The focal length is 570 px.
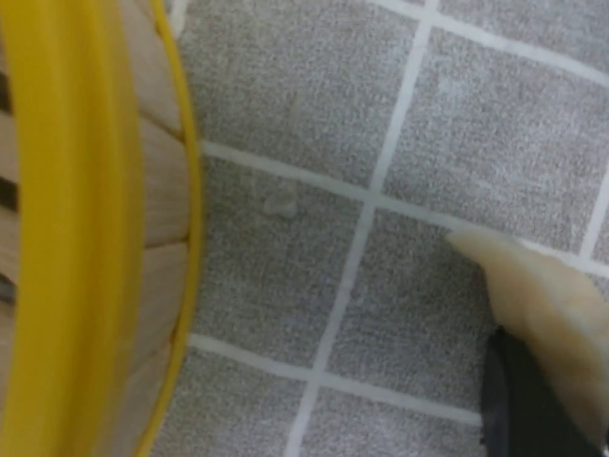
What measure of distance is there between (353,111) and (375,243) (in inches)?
1.11

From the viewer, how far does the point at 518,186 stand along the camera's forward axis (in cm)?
12.3

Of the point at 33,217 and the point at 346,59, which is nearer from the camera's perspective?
the point at 33,217

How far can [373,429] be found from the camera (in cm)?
12.3

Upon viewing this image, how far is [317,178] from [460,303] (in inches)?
1.62

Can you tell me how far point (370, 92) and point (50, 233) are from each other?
0.246 feet

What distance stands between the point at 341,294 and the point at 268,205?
24mm

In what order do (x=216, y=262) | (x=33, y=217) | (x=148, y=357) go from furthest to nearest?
(x=216, y=262), (x=148, y=357), (x=33, y=217)

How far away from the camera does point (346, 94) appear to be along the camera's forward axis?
0.397 ft

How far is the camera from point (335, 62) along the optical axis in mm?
121

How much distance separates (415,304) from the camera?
4.83 inches

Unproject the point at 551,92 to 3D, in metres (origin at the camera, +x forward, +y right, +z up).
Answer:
(0.123, 0.054, 0.030)

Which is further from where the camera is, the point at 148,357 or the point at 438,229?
the point at 438,229

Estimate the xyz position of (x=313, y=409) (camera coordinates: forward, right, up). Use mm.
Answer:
(122, 2, -38)

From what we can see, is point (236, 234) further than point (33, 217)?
Yes

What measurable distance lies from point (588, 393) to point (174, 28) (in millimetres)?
104

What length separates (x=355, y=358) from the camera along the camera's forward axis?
0.401ft

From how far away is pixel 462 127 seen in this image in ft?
0.402

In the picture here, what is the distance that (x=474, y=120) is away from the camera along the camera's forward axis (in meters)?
0.123

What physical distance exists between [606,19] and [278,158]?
0.078 metres

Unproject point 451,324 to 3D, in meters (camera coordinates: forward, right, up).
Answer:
(0.123, 0.032, -0.021)

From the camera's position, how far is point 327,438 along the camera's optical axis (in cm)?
12.2

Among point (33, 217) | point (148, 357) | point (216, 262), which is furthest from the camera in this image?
point (216, 262)
